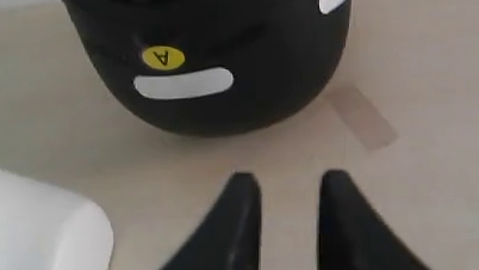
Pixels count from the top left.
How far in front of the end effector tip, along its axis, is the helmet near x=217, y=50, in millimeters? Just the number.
239
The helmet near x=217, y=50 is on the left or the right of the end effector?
left
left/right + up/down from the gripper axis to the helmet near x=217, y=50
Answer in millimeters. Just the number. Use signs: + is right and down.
-43, 51
